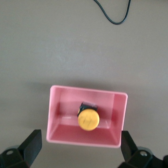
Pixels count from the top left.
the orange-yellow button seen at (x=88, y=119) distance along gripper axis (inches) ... 3.1
